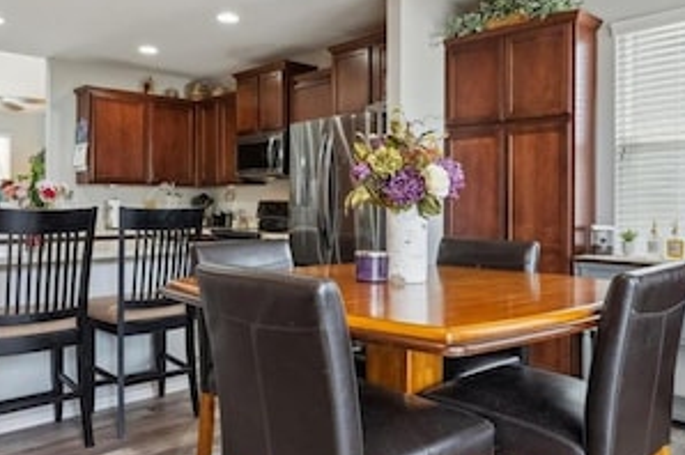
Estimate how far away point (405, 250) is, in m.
2.113
